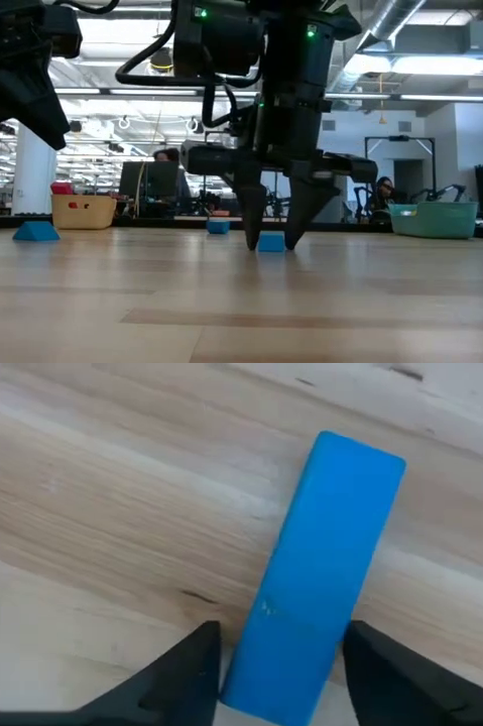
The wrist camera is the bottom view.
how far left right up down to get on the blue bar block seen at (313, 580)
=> About 0.5 cm right and 2.2 cm up.
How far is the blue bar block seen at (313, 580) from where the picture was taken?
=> About 9.2 cm.
